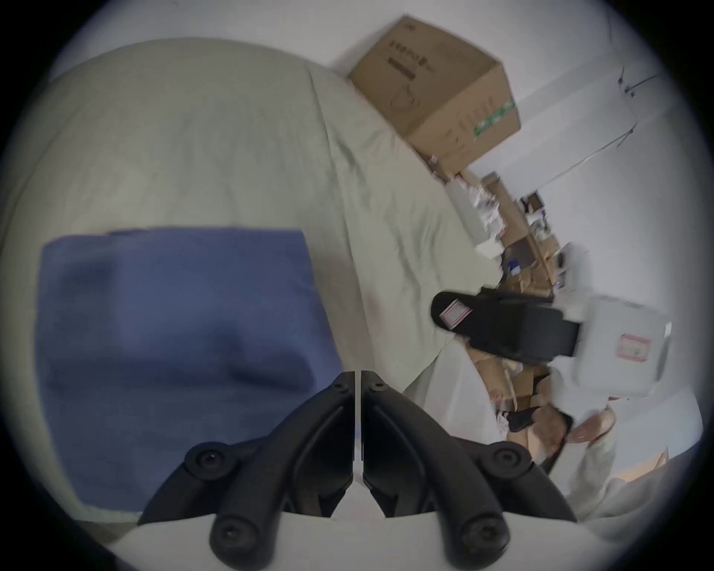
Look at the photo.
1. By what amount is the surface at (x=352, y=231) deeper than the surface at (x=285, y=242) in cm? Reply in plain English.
by 5.3 cm
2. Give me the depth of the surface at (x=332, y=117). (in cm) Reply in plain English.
About 30.4 cm.
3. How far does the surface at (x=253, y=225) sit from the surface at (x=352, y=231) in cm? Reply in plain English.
About 10.5 cm, straight-line.
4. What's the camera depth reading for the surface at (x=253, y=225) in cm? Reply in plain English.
Depth: 15.6 cm.
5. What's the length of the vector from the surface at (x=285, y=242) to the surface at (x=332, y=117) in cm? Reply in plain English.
Best guess: 30.3 cm.
